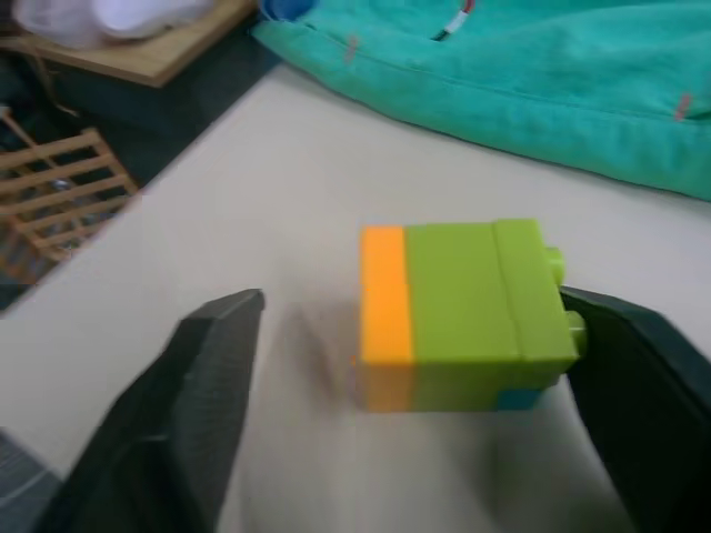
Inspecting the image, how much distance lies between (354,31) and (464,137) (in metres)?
0.078

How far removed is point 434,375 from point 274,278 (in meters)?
0.060

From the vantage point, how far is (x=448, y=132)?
163 mm

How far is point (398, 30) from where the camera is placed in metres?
0.198

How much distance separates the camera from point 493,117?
0.503 feet

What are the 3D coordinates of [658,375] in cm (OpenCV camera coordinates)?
(4.5, 1.6, 6.4)

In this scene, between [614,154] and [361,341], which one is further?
[614,154]

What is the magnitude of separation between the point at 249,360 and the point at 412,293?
0.036 meters

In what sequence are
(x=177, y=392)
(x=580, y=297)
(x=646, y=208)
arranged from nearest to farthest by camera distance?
1. (x=177, y=392)
2. (x=580, y=297)
3. (x=646, y=208)

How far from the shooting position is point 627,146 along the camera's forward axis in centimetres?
13.6

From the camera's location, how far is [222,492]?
0.234ft

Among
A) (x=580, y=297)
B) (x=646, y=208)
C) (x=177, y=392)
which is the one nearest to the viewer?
(x=177, y=392)

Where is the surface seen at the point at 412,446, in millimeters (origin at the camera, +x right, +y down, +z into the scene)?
(13, 40, 97)

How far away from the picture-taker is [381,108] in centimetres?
17.8

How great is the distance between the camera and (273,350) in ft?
0.372

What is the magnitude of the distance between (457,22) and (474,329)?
0.549 ft

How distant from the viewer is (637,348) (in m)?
0.069

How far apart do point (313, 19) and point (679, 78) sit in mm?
151

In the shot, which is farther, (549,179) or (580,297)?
(549,179)

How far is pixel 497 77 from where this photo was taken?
163mm

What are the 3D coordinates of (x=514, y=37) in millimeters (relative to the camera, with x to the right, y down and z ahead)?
(64, -92, 174)

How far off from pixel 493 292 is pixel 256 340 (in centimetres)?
4.9

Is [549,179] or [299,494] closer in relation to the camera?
[299,494]
